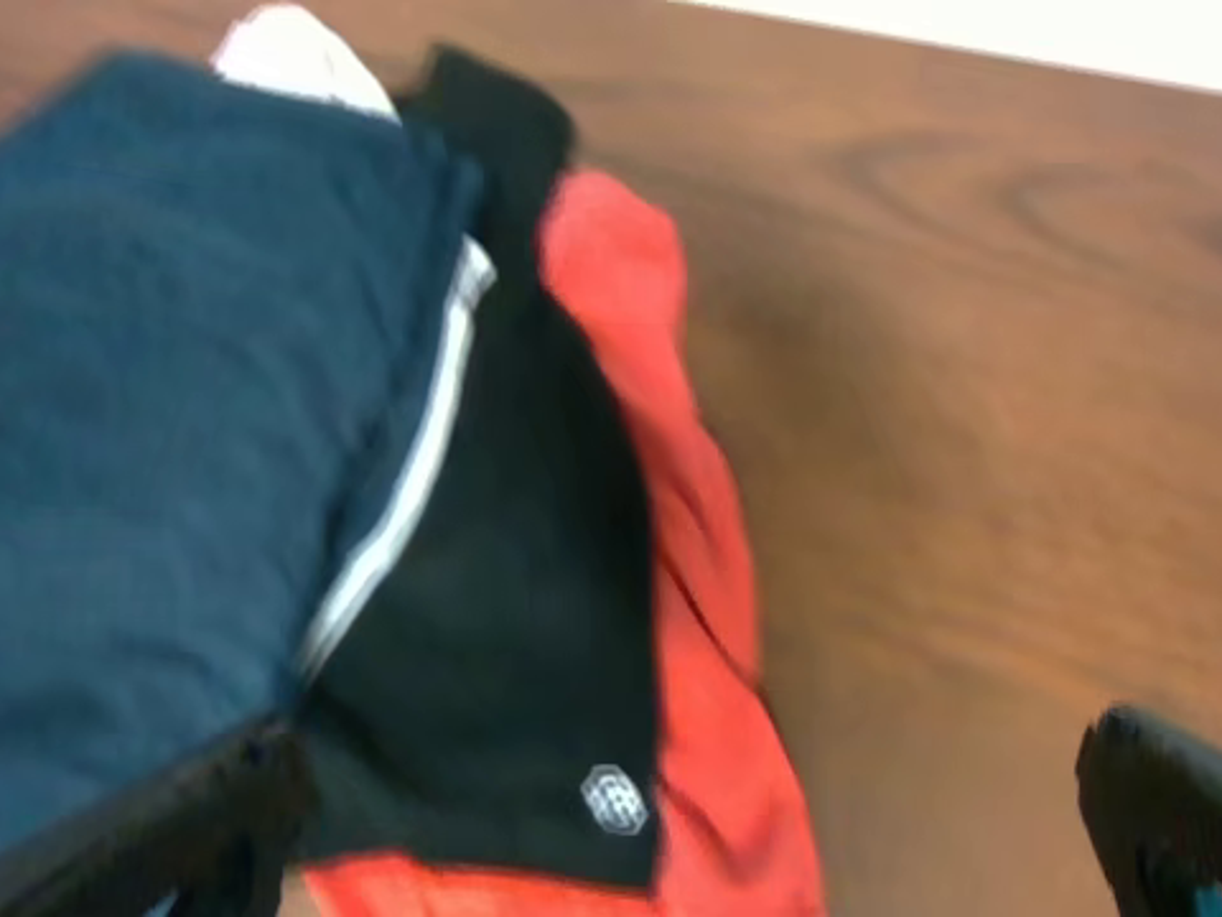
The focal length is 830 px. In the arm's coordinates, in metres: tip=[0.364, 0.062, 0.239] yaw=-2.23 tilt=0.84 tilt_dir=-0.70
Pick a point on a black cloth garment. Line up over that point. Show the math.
Black cloth garment: pixel (479, 704)
Going straight down, the gripper lands at: (655, 781)
Error right in the picture ≈ -0.068 m
Error up in the picture ≈ 0.027 m
Picture right, in the arm's axes = (cos(yaw), sin(yaw)) = (cos(-2.23), sin(-2.23)) = (-0.612, -0.790)
Picture up, in the arm's axes = (-sin(yaw), cos(yaw)) = (0.790, -0.612)
Move = error right × picture right + error up × picture up = -0.068 × (-0.612, -0.790) + 0.027 × (0.790, -0.612) = (0.063, 0.037) m
Target = tip + move = (0.364, 0.062) + (0.063, 0.037) = (0.427, 0.099) m
Length of the move = √(0.063² + 0.037²) = 0.073 m
Lined up before moving (within 0.02 m)? 0.073 ≥ 0.02, so no
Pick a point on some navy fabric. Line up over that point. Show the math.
Navy fabric: pixel (164, 278)
Going straight down, the gripper lands at: (655, 781)
Error right in the picture ≈ -0.217 m
Error up in the picture ≈ 0.197 m
Picture right, in the arm's axes = (cos(yaw), sin(yaw)) = (cos(-2.23), sin(-2.23)) = (-0.612, -0.790)
Picture up, in the arm's axes = (-sin(yaw), cos(yaw)) = (0.790, -0.612)
Move = error right × picture right + error up × picture up = -0.217 × (-0.612, -0.790) + 0.197 × (0.790, -0.612) = (0.288, 0.051) m
Target = tip + move = (0.364, 0.062) + (0.288, 0.051) = (0.652, 0.113) m
Length of the move = √(0.288² + 0.051²) = 0.292 m
Lined up before moving (within 0.02 m)? 0.292 ≥ 0.02, so no
